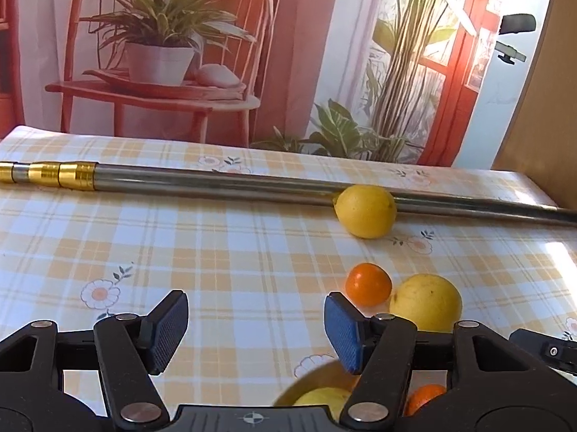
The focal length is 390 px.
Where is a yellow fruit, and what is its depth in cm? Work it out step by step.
Pixel: (365, 209)
Endpoints: (335, 211), (396, 211)
Span in pixels = 396 - 335 = 61 px
Actual span ~ 6.2 cm
Depth = focal length * actual span / span in pixels = 390 * 6.2 / 61 = 39.6 cm
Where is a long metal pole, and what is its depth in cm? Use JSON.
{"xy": [90, 177], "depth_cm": 37.2}
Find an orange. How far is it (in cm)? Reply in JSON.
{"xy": [368, 286], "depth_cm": 30.0}
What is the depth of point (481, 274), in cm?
36.4
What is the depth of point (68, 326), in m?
0.250
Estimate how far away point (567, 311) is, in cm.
32.4
